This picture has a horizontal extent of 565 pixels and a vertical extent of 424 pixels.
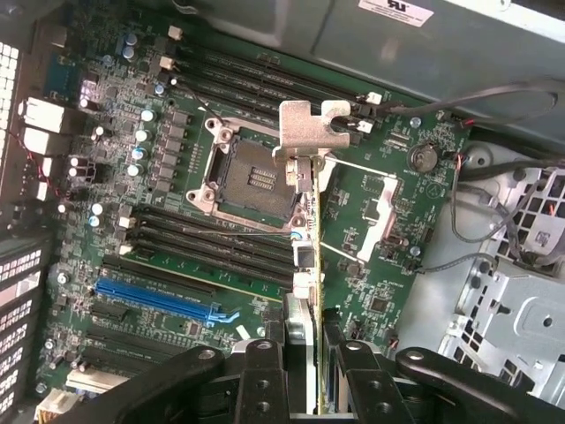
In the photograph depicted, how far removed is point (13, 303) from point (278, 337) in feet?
0.747

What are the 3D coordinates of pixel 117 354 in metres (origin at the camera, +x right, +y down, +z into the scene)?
(-0.135, 0.114, 0.285)

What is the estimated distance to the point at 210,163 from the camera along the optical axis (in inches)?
10.10

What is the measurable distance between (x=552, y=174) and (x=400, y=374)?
244mm

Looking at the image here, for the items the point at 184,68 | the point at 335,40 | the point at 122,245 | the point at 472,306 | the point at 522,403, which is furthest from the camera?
the point at 472,306

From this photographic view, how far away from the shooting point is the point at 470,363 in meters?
0.282

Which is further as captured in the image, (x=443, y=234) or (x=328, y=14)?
(x=443, y=234)

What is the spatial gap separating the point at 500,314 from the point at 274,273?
0.501 ft

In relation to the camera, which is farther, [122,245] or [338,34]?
[122,245]

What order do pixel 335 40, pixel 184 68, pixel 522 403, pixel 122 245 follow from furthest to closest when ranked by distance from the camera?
pixel 122 245, pixel 184 68, pixel 335 40, pixel 522 403

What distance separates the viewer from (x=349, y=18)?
17.1 cm

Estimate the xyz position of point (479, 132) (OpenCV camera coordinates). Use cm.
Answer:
(16.1, -6.8, 28.0)

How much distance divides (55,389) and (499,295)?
1.132 feet

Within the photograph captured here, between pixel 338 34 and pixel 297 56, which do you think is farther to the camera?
pixel 297 56

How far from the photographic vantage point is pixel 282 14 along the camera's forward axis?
7.66 inches

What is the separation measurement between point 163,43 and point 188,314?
0.202 meters

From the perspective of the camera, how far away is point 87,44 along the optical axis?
0.805 ft

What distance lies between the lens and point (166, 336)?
0.936 feet

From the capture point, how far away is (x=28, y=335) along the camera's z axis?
272 millimetres

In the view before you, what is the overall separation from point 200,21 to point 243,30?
3.1cm

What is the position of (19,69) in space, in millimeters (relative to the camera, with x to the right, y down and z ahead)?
(-164, -92, 215)

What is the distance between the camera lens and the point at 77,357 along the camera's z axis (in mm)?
282

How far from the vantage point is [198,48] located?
0.809 feet
